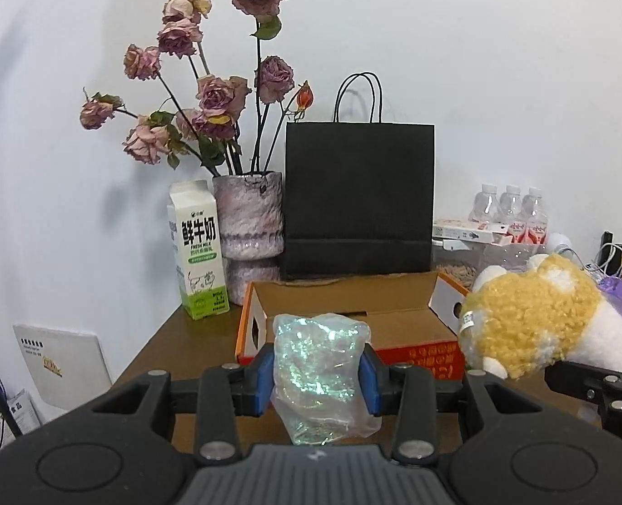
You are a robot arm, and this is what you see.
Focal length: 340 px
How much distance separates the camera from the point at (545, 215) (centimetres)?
61.3 cm
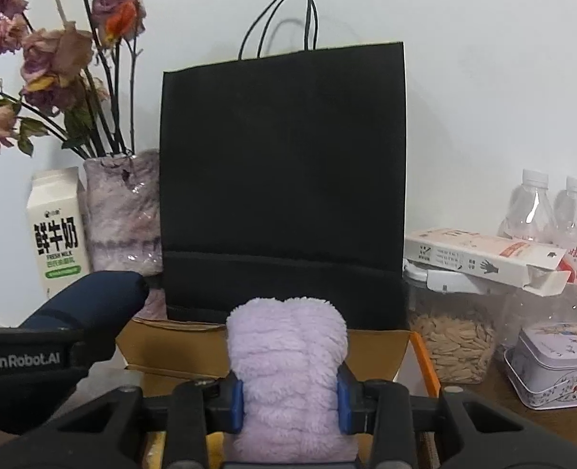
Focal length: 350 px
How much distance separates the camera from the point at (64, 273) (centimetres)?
37.7 cm
